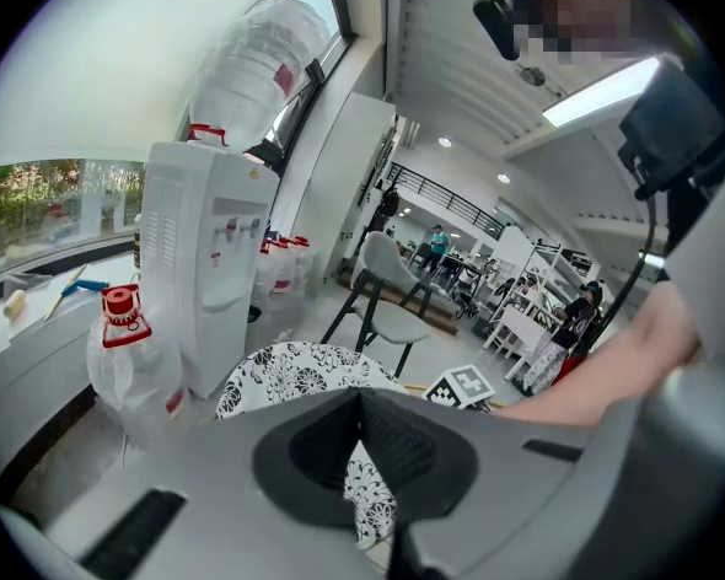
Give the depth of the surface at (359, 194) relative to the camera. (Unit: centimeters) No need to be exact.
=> 155
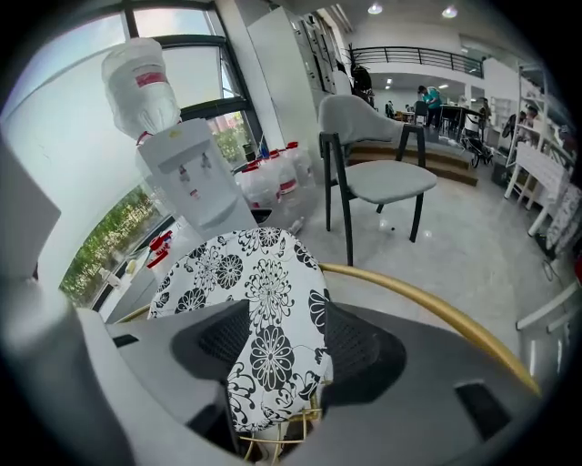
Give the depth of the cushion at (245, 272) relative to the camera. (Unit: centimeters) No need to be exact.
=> 28
